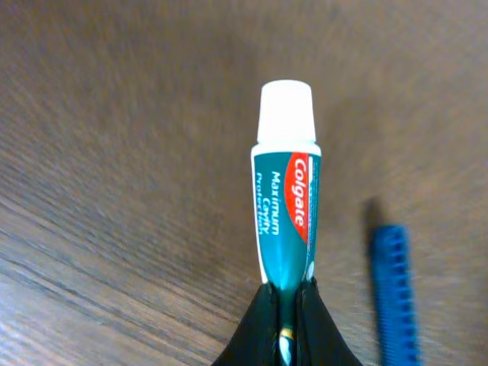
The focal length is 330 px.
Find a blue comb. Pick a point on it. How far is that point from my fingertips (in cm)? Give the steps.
Where the fingertips would meet: at (287, 301), depth ~ 9.5 cm
Blue comb: at (394, 304), depth ~ 12.6 cm
Forward = object depth - fingertip depth = 12.6 - 9.5 = 3.1 cm
Right of the fingertips ~ 4.1 cm
Down from the fingertips ~ 1.2 cm
Straight-line distance = sqrt(forward**2 + right**2 + down**2) = sqrt(3.1**2 + 4.1**2 + 1.2**2) = 5.3 cm
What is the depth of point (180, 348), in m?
0.120
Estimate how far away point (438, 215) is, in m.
0.142
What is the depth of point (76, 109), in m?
0.131
